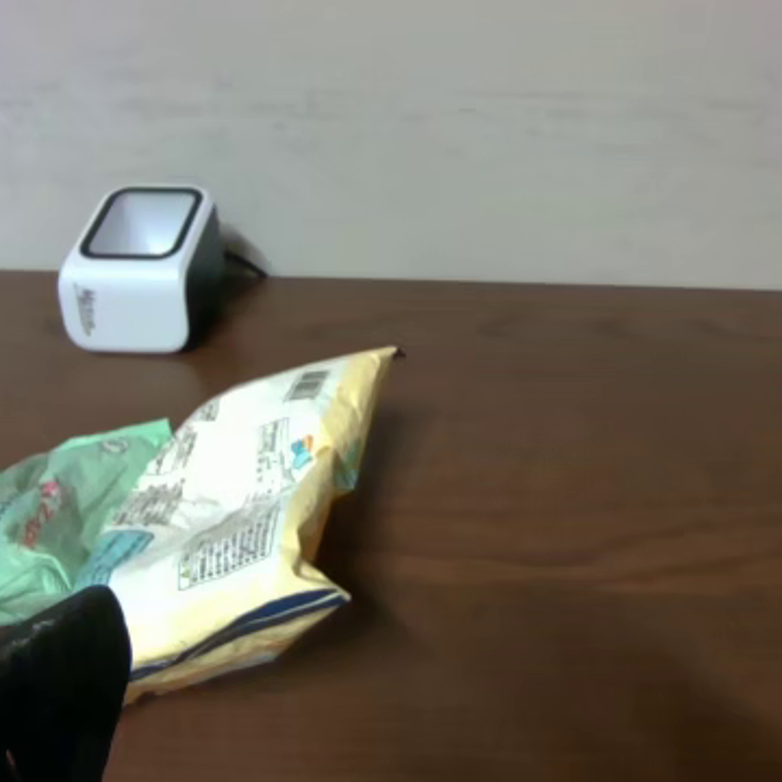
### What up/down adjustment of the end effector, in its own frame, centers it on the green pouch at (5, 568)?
4.2in down

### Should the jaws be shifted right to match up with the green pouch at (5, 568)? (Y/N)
N

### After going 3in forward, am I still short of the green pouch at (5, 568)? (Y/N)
Y

